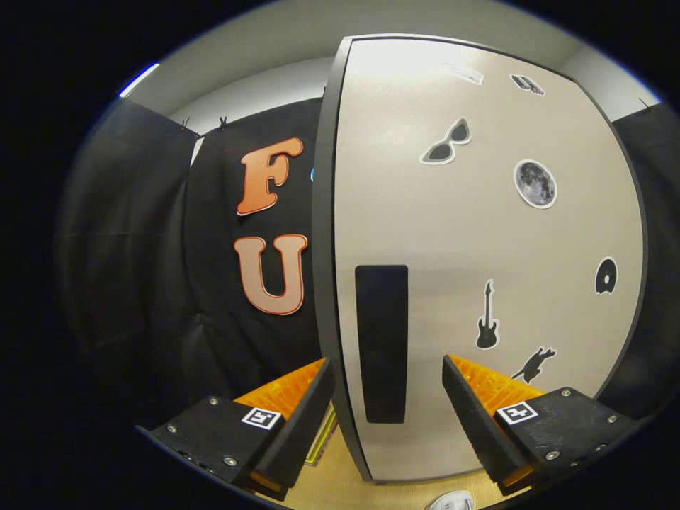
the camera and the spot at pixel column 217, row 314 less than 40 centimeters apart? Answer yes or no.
No

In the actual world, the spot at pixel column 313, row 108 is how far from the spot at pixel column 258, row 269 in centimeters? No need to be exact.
77

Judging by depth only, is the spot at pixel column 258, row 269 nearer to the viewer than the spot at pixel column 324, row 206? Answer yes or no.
No

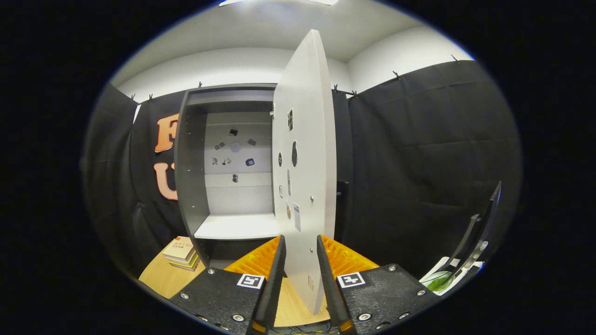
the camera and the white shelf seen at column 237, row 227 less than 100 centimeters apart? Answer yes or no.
Yes

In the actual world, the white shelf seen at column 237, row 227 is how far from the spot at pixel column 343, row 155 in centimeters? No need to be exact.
93

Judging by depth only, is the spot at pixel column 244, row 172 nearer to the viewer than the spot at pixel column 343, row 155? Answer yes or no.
Yes

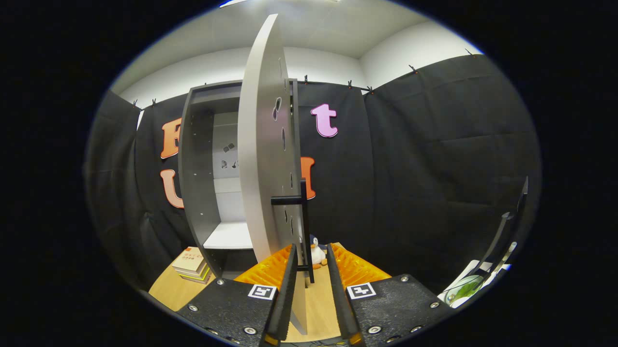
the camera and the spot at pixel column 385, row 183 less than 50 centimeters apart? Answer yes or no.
No

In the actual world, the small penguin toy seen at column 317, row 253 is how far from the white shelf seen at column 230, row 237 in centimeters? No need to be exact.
42

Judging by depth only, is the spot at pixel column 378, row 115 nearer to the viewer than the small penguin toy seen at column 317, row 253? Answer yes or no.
No

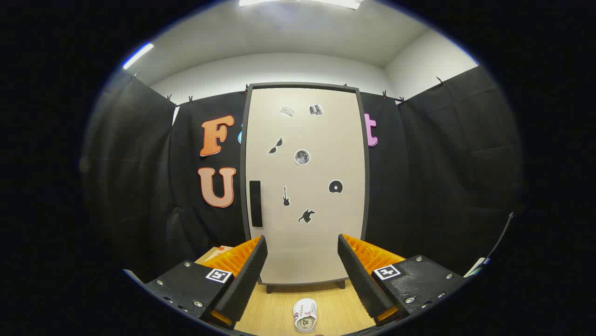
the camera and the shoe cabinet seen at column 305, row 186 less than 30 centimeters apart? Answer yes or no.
No

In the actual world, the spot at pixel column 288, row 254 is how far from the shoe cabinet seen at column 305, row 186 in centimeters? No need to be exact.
24

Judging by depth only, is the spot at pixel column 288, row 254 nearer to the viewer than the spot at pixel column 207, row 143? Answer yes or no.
Yes

